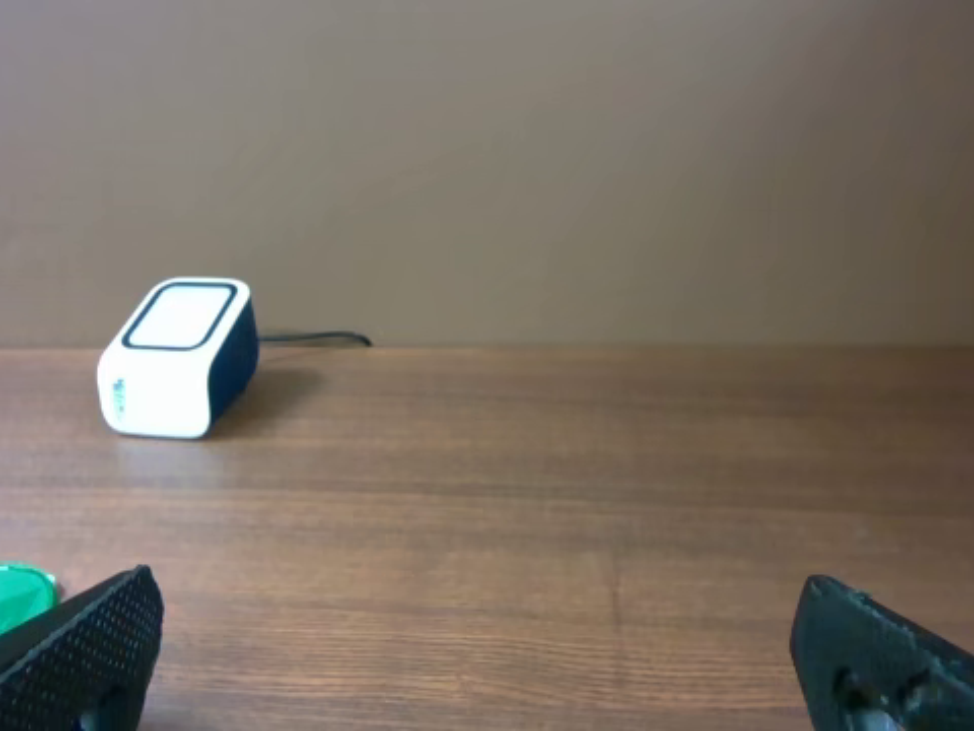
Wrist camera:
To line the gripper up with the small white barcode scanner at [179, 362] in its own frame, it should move 219mm left and 127mm down.
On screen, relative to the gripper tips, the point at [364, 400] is higher.
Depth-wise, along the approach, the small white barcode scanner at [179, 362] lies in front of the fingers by 362mm.
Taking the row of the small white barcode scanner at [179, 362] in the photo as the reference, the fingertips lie below it.
